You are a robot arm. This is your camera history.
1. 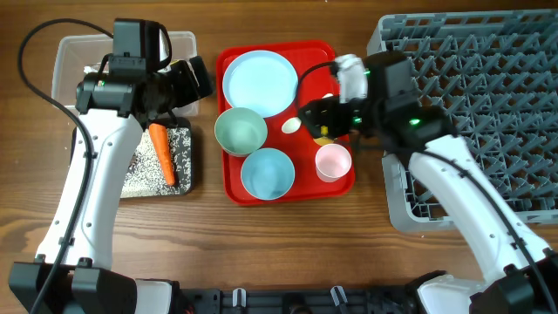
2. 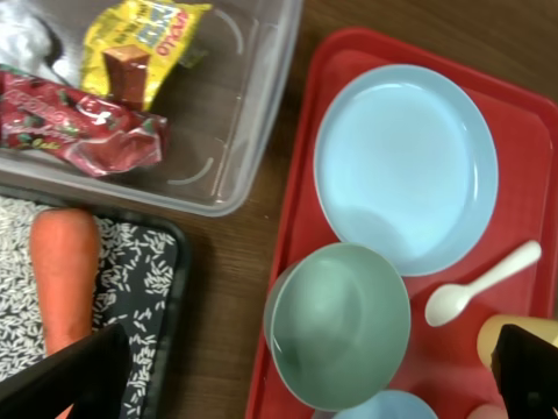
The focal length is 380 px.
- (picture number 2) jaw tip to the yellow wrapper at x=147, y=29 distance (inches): 9.8
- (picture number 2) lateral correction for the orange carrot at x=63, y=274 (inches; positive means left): 6.2
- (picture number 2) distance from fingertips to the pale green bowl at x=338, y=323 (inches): 9.4
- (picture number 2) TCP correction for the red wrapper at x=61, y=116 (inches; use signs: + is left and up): [6.4, 0.8]
